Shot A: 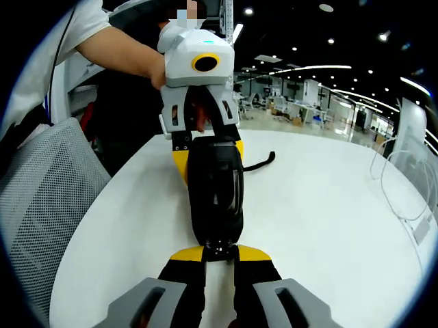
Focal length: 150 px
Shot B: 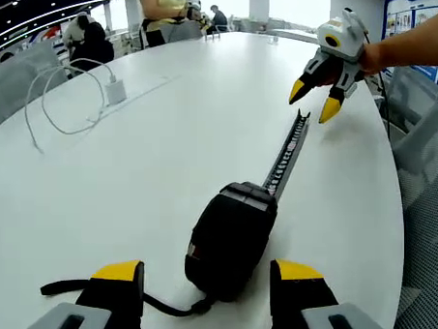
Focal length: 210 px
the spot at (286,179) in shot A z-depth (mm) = 226
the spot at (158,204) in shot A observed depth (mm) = 181
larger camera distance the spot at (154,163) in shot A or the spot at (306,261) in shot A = spot at (154,163) in shot A
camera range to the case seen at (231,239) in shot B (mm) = 111
